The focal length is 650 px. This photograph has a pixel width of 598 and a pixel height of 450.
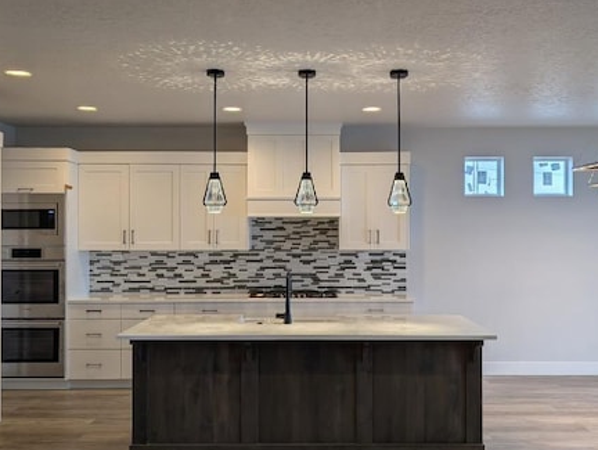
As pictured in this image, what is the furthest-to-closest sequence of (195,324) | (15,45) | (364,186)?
(364,186) → (195,324) → (15,45)

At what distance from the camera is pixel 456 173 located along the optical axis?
6.93 meters

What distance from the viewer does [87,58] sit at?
4.15 m

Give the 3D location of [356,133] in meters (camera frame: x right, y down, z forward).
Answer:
(0.61, -0.97, 6.95)

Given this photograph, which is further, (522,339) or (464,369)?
(522,339)

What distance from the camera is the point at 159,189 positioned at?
6.61 meters

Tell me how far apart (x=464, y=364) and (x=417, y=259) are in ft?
8.55

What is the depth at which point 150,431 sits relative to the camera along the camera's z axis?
437 centimetres

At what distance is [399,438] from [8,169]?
4.41m

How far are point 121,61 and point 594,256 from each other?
5256mm

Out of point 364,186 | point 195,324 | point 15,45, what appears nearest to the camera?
point 15,45

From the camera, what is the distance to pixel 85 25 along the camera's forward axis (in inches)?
137

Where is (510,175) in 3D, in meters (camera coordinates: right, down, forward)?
(2.25, -0.53, 6.94)

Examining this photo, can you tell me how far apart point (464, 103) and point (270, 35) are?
2468mm

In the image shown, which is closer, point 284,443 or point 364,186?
point 284,443

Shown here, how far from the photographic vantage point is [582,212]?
22.7ft

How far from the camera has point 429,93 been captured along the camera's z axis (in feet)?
16.9

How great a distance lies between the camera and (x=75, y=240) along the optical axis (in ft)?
21.5

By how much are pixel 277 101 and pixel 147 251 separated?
2.27 metres

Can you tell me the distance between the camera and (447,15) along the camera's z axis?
10.8ft

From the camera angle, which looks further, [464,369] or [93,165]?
[93,165]

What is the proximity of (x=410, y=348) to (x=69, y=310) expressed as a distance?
356 cm

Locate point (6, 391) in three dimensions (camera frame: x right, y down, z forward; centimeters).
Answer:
(-282, 160, 631)
